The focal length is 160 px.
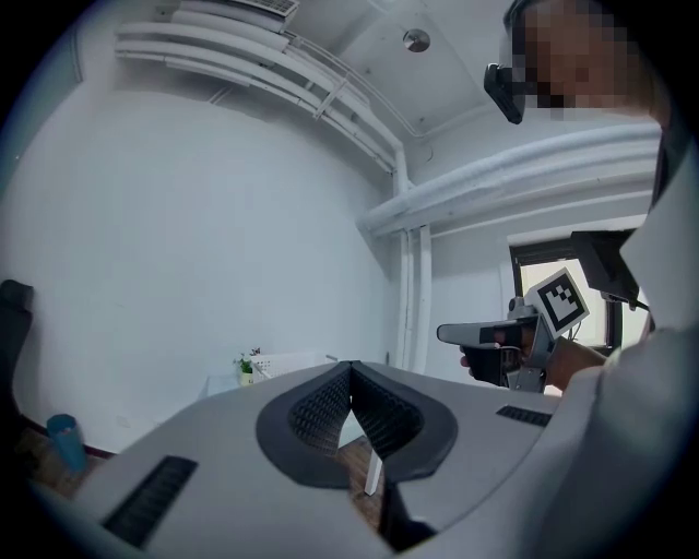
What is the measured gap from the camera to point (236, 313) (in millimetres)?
817

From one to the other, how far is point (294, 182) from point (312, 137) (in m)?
0.657

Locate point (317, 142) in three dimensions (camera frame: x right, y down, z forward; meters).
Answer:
(-0.309, -1.344, 1.304)

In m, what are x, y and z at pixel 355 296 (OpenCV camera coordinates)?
(0.053, 0.131, 1.406)

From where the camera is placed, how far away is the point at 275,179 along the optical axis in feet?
3.388

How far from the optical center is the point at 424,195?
1004 mm

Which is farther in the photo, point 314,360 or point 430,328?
point 430,328

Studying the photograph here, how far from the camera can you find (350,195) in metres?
1.501

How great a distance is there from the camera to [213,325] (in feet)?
2.389

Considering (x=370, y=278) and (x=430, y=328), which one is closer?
(x=430, y=328)

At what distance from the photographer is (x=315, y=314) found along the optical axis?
114.4 centimetres

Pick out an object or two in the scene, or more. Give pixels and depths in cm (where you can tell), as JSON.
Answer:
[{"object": "white basket", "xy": [289, 363], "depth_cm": 71.8}, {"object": "blue cup", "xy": [63, 437]}, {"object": "small potted plant", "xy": [249, 365]}, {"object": "tabletop", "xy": [225, 382], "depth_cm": 64.6}]

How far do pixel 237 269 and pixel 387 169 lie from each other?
168.9 cm

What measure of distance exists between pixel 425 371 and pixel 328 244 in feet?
4.446

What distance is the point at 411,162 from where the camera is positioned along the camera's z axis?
60.76 inches

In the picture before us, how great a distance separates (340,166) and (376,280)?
1205 mm

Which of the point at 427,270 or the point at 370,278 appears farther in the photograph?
the point at 370,278

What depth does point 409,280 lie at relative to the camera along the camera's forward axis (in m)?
1.352
